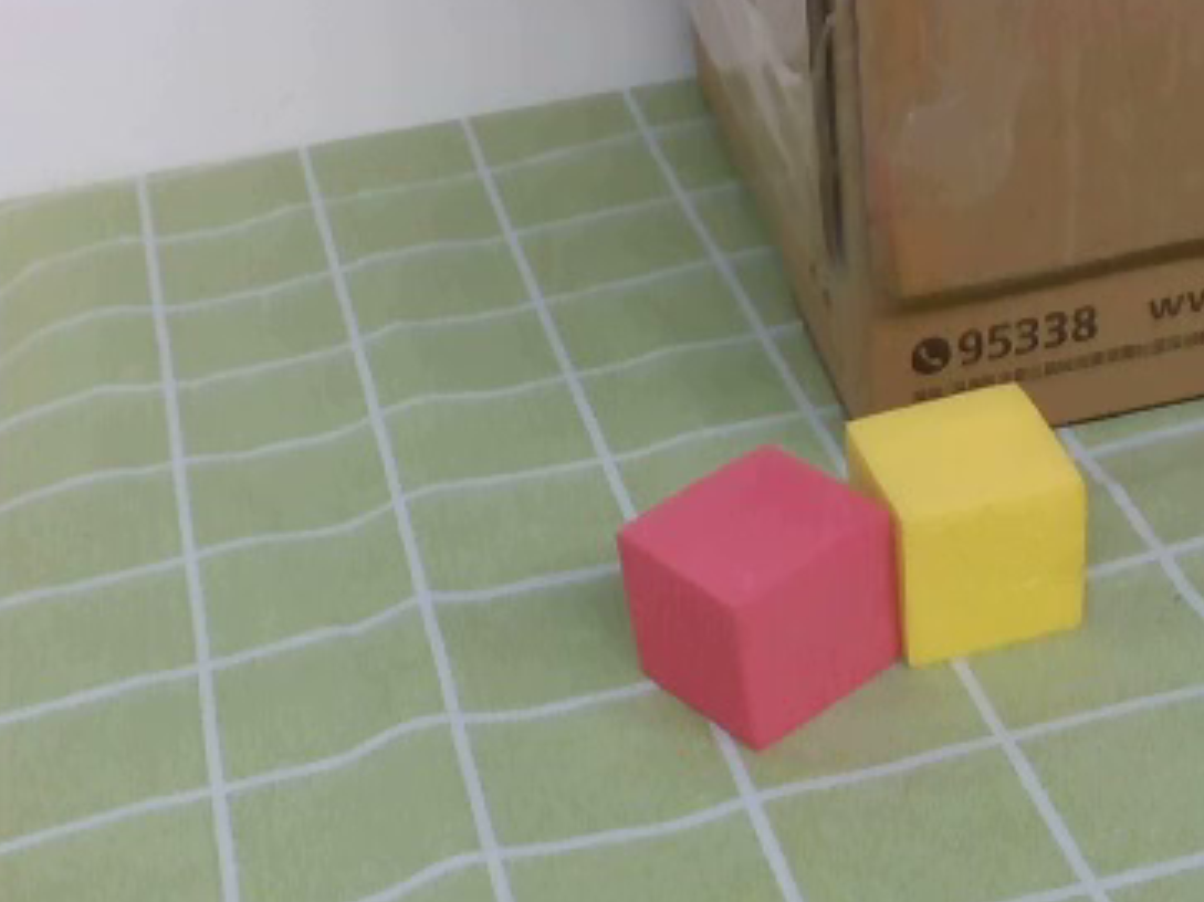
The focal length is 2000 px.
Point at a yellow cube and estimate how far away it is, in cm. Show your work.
Position in the image: (980, 489)
Opposite edges: (948, 400), (1008, 641)
Size in the image = √((1008 − 948)² + (641 − 400)²) = 248 px
Physical size ≈ 4.8 cm
Depth = focal length × physical size / size in the image = 2000 × 4.8 / 248 = 38.7 cm
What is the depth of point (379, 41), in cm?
58.6
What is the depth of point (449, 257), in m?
0.54
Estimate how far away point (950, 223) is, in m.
0.39
